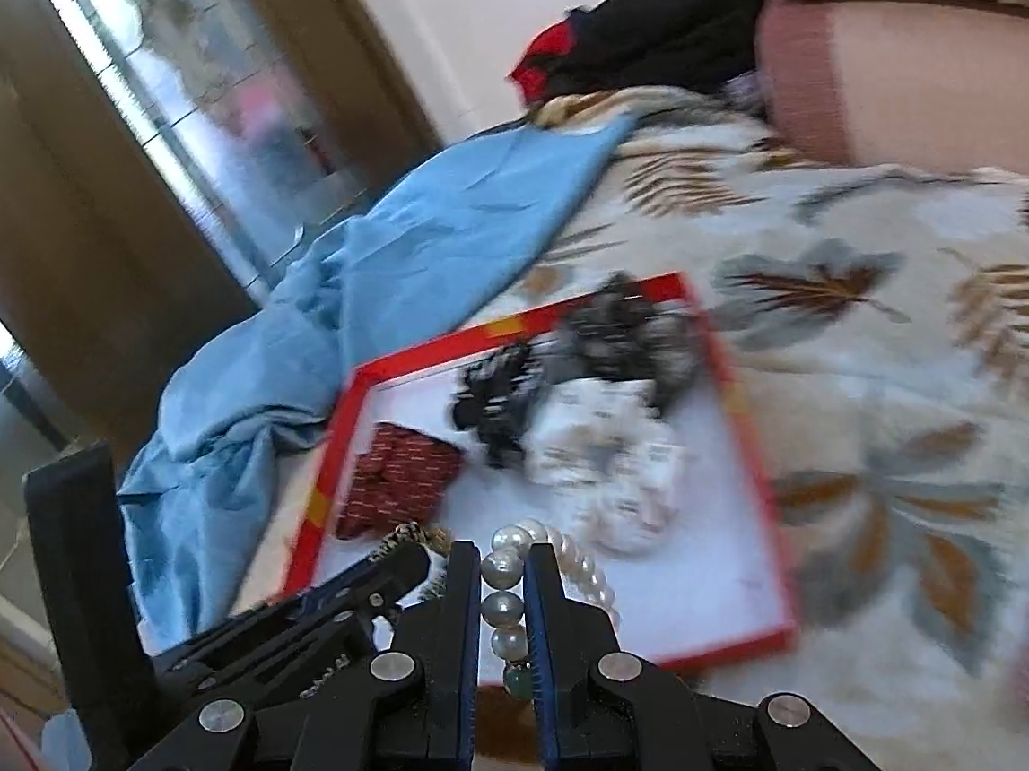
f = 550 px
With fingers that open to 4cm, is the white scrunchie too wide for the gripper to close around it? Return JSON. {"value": true}
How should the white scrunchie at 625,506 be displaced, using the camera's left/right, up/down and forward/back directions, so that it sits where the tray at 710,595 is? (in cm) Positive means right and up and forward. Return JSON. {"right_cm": 3.6, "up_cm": -3.8, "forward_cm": -2.3}
